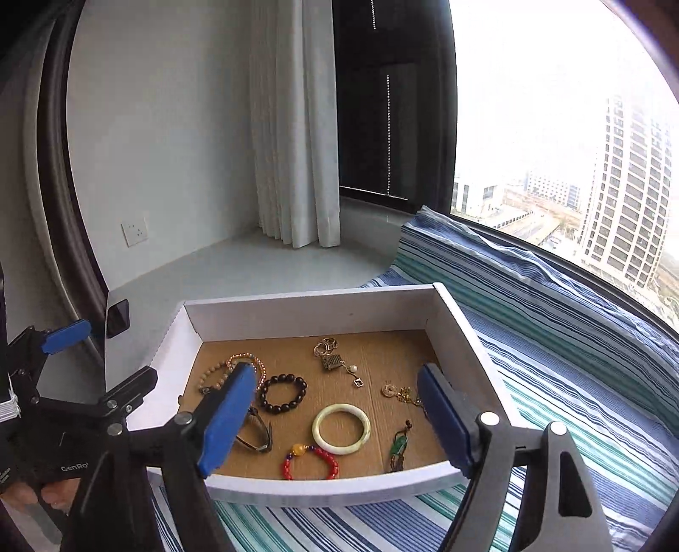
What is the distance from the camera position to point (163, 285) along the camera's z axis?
64.6cm

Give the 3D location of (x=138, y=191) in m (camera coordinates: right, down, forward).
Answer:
(-0.623, -0.317, 0.598)

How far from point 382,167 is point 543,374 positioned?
713 mm

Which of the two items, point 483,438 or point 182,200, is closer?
point 483,438

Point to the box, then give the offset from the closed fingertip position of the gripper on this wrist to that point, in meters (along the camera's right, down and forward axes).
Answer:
(297,312), offset (-0.067, -0.002, 0.306)

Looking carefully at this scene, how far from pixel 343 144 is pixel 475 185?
1.545 feet

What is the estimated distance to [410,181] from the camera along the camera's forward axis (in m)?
0.69

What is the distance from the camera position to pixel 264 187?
0.78m

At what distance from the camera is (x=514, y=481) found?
0.709ft

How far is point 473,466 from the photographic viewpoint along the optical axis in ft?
0.19

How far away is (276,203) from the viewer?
775mm

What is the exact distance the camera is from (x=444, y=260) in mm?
561

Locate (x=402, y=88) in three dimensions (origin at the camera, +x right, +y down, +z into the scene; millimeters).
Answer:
(183, -571, 549)

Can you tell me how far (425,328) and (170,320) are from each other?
45.5 centimetres

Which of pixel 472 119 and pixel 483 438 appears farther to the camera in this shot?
pixel 472 119

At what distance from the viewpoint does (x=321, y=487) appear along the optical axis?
0.591 ft

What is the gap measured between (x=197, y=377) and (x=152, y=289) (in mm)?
423

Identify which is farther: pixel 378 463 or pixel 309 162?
pixel 309 162
